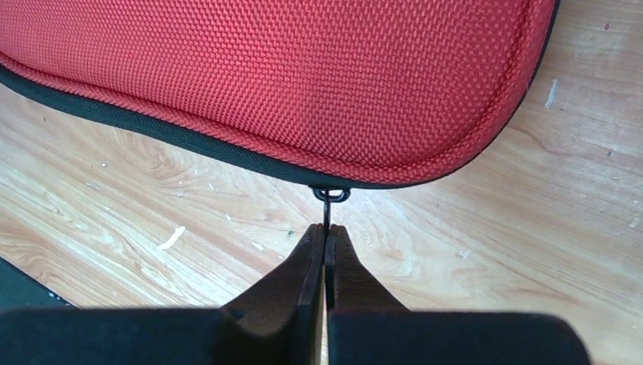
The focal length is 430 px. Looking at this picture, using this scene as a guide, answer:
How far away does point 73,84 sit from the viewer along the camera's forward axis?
0.15m

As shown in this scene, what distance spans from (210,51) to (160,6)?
0.02 m

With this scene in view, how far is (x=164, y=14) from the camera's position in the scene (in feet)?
0.41

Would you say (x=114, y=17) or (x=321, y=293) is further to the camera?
(x=114, y=17)

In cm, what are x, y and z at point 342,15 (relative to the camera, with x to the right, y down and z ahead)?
(0.5, -4.1, 10.4)

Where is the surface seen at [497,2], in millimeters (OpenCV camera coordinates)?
(41, -42, 97)

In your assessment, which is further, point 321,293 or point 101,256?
point 101,256

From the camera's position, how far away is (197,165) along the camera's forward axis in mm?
268

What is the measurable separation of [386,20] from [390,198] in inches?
4.86

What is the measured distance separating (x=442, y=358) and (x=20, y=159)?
1.334 feet

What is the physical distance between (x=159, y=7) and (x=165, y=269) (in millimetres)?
221

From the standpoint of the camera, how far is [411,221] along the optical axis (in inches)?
8.38

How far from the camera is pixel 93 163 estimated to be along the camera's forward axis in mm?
313

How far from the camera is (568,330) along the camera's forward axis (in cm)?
3.3

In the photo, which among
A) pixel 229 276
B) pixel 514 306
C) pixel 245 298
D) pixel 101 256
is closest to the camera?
pixel 245 298

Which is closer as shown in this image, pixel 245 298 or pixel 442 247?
pixel 245 298

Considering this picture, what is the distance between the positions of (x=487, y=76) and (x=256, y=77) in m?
0.06

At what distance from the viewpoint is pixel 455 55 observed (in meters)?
0.10

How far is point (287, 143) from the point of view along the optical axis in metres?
0.12

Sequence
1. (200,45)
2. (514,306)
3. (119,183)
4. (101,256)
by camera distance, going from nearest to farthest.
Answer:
(200,45)
(514,306)
(119,183)
(101,256)

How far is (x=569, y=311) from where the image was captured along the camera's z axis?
188 millimetres

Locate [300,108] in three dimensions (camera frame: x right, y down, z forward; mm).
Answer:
(-5, -19, 113)

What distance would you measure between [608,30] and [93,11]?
0.18m
